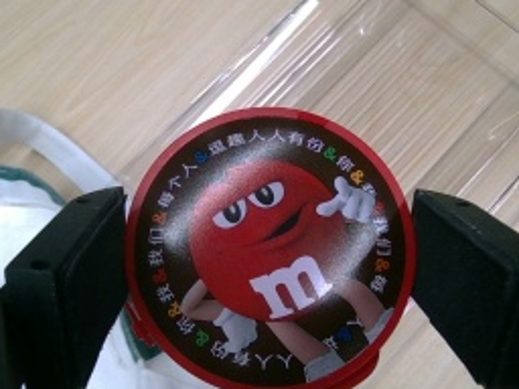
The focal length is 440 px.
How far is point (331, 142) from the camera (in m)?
0.099
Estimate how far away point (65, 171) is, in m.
0.320
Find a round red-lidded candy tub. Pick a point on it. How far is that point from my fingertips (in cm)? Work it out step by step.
Where the fingertips would meet: pixel (279, 244), depth ≈ 11.2 cm
Round red-lidded candy tub: pixel (270, 250), depth ≈ 9.7 cm
Forward = object depth - fingertip depth = 9.7 - 11.2 = -1.5 cm
Right of the fingertips ≈ -0.3 cm
Down from the fingertips ≈ 0.0 cm
Distance = √(forward² + right² + down²) = √((-1.5)² + (-0.3)² + 0.0²) = 1.5 cm
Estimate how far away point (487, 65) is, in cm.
32.4
